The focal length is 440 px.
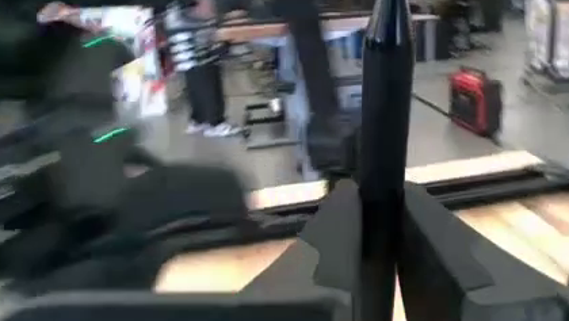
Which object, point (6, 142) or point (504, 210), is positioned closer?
point (6, 142)

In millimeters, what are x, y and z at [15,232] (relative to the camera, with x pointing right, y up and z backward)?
(-128, -34, -231)

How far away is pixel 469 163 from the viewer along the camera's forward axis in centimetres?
80.6

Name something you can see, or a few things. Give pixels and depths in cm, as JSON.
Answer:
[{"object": "black pen", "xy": [386, 34], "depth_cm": 8.0}]

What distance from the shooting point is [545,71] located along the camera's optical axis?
12.526ft

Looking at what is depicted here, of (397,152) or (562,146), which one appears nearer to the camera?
(397,152)

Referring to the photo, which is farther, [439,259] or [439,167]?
[439,167]

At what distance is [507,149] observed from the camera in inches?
106.46

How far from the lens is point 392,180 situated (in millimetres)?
90

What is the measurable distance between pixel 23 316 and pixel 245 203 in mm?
199

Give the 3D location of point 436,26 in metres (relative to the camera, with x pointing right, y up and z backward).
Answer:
(1.660, 1.459, -4.562)

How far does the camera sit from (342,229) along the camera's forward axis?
0.08 meters

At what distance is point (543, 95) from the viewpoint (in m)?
3.71

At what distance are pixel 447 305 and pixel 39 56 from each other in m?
0.25

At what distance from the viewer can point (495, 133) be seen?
293.9cm

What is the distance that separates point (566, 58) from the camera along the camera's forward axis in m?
3.66

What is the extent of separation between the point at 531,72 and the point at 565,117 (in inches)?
42.54

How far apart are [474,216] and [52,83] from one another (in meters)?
0.57
